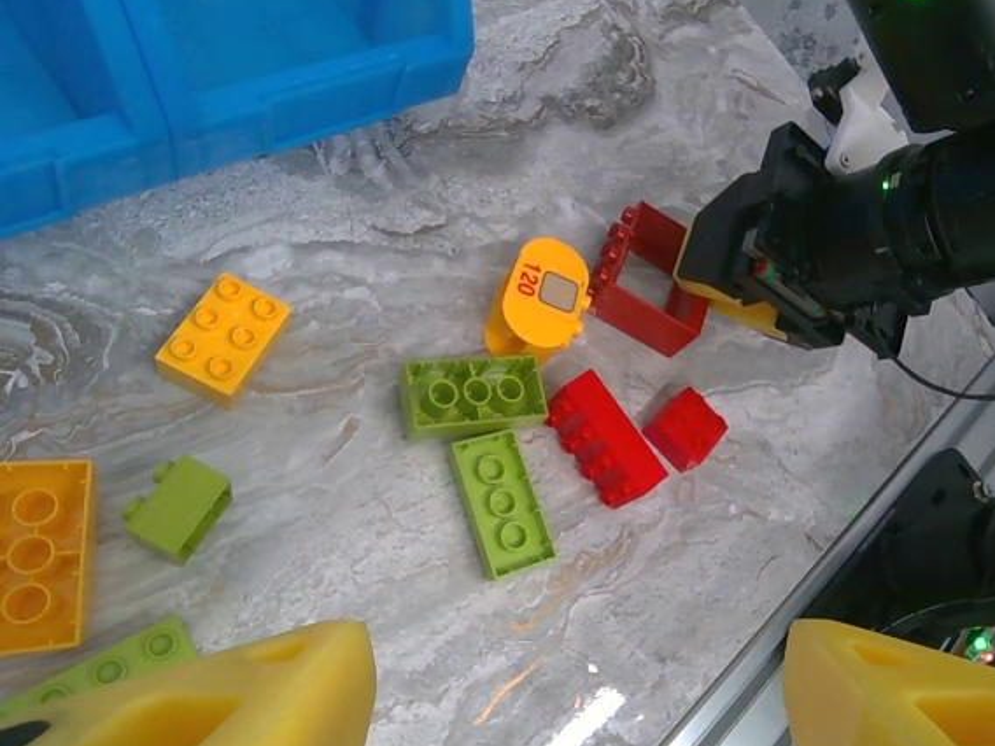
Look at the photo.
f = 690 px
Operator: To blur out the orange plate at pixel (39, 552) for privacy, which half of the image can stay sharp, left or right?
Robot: right
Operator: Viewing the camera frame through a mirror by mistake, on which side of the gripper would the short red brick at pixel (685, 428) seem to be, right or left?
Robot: left
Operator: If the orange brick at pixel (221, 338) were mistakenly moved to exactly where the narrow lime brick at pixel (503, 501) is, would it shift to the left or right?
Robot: right
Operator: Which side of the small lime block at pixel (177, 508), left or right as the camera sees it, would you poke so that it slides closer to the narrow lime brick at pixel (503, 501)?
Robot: left
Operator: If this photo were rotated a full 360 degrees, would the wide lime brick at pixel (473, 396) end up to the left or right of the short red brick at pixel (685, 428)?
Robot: left
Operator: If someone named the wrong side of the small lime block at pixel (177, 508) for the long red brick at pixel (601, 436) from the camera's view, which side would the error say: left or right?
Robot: left
